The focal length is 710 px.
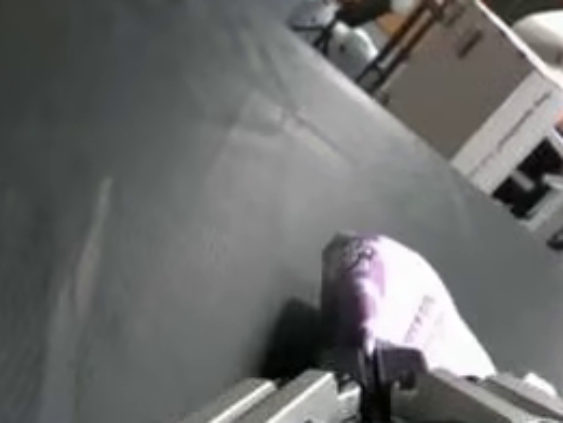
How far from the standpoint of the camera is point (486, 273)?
46.7 cm

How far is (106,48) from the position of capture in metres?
0.33

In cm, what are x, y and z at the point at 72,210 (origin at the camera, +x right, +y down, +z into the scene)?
(-6.6, -0.1, 23.1)

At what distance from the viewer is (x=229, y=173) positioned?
1.064ft

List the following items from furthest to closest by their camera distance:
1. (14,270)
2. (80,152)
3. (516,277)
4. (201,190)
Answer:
(516,277) > (201,190) > (80,152) > (14,270)

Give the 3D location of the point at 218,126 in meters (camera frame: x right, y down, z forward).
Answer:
(-0.030, -0.043, 0.354)

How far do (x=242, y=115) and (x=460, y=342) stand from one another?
7.06 inches

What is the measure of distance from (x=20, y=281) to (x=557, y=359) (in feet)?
1.16

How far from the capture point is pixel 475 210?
1.843ft

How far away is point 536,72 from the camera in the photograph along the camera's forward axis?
1.27m

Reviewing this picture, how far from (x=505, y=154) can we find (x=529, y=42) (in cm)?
151.8

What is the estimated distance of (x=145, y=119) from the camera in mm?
309

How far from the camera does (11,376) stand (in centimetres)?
17.0

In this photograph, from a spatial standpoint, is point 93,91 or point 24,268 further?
point 93,91

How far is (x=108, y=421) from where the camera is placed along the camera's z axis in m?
0.18

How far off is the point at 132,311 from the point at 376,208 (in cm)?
22.9

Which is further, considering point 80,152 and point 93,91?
point 93,91

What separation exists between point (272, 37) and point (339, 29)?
330.6 centimetres

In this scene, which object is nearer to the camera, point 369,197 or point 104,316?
point 104,316

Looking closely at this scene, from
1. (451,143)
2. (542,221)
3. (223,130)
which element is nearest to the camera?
(223,130)

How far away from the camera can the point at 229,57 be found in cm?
43.5

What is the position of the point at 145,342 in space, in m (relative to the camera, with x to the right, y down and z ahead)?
(-0.039, 0.037, 0.210)

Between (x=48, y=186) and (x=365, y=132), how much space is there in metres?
0.32
